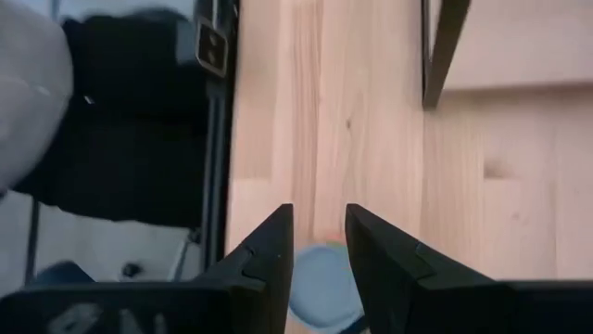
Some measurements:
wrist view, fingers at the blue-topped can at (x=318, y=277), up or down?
down

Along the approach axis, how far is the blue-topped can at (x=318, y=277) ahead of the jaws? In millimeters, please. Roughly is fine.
81

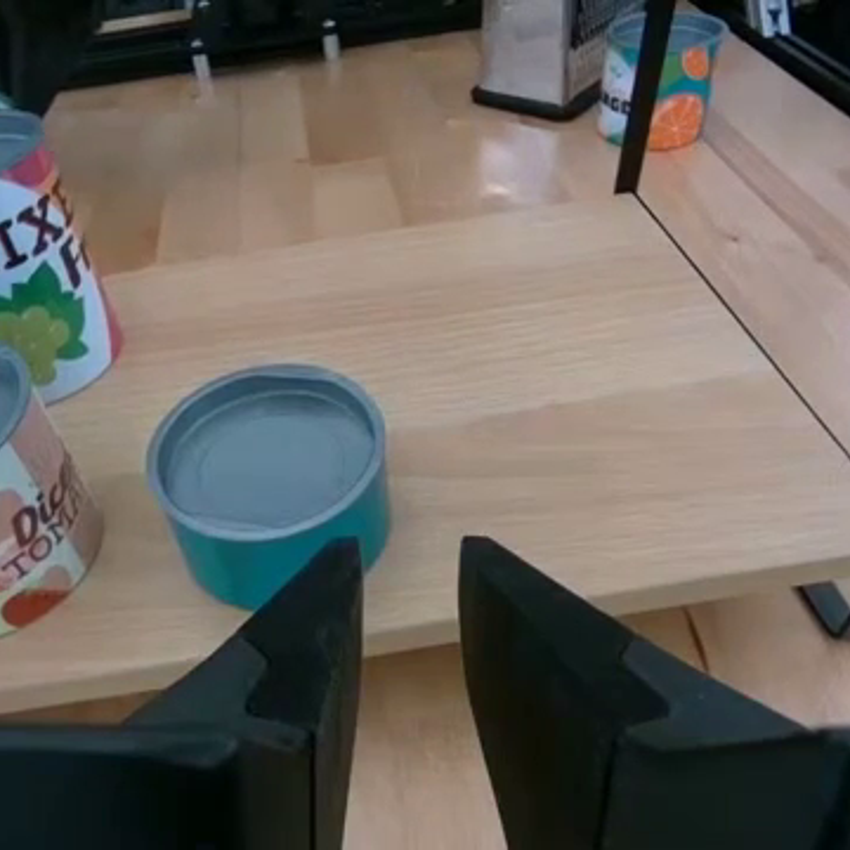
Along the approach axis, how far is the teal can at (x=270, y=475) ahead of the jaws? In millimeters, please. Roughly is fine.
93

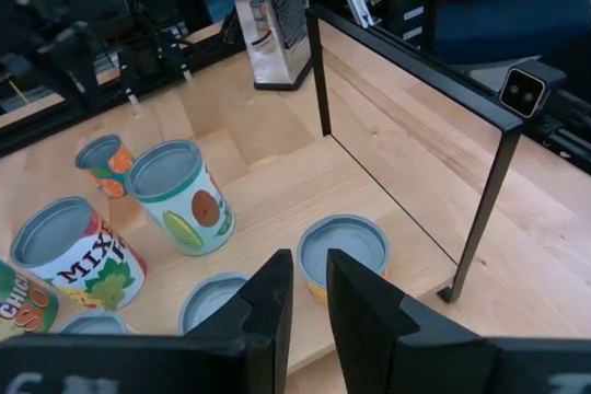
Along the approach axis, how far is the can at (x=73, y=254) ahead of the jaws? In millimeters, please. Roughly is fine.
126

